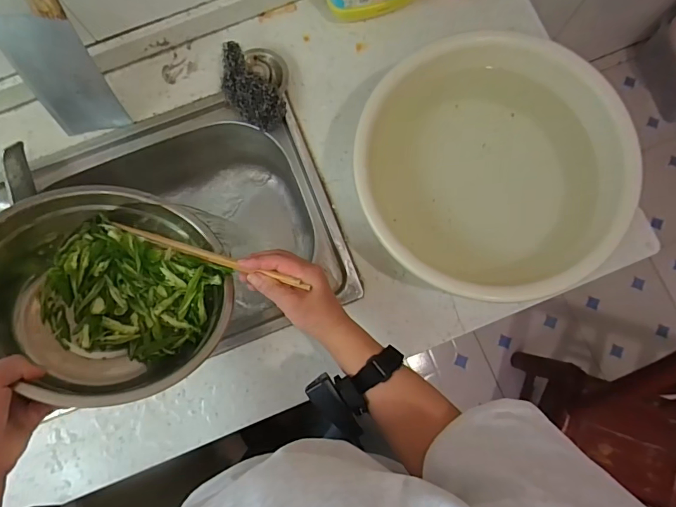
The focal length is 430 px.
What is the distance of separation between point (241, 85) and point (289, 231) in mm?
263

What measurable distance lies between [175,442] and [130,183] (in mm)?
438

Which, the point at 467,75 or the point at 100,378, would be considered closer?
the point at 100,378

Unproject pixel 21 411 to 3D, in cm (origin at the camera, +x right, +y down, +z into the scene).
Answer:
(-27.0, 13.5, 36.7)

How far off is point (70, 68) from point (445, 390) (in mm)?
1225

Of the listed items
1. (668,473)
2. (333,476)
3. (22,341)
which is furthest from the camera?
(668,473)

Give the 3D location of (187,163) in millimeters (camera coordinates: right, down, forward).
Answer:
(-263, -158, 758)

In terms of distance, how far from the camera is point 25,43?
504 mm

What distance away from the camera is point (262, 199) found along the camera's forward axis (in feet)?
2.515

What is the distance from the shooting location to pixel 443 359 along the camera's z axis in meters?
1.326

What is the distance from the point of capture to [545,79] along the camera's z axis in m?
0.557

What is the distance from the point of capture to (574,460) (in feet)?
1.018

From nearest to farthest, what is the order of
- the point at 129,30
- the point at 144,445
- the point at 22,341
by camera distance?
the point at 22,341 → the point at 144,445 → the point at 129,30

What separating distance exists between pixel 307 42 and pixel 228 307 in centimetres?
41.0

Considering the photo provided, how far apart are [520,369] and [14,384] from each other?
1.215 m

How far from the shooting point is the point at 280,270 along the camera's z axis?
1.547ft

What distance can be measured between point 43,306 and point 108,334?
2.94 inches

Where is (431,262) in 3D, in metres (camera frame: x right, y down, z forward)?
(0.122, 0.011, 0.565)

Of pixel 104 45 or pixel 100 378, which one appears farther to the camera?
pixel 104 45

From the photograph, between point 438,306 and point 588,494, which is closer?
point 588,494

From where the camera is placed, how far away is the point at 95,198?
0.562m

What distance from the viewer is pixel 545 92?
56.2 cm

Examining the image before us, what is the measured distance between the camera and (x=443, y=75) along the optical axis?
586 mm
